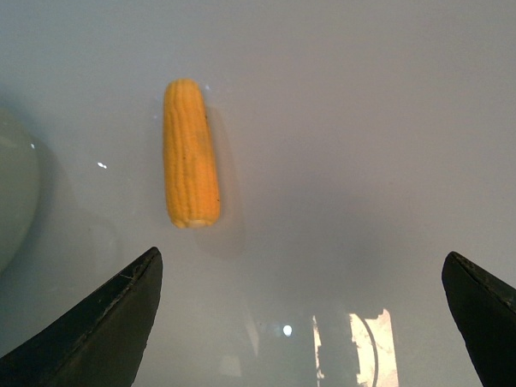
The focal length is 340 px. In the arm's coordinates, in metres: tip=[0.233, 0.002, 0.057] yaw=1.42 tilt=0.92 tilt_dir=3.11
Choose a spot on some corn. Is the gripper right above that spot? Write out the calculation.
Corn: pixel (190, 153)
Going straight down, the gripper lands at: (316, 304)
Offset right in the picture ≈ -0.113 m
Offset up in the picture ≈ 0.130 m
Picture right, in the arm's axes = (cos(yaw), sin(yaw)) = (cos(1.42), sin(1.42)) = (0.150, 0.989)
Picture up, in the arm's axes = (-sin(yaw), cos(yaw)) = (-0.989, 0.150)
Move = offset right × picture right + offset up × picture up = -0.113 × (0.150, 0.989) + 0.130 × (-0.989, 0.150) = (-0.146, -0.092) m
Goal = tip + move = (0.233, 0.002) + (-0.146, -0.092) = (0.087, -0.090) m
Length of the move = √((-0.146)² + (-0.092)²) = 0.173 m
Lined up (within 0.02 m)? 0.173 ≥ 0.02, so no
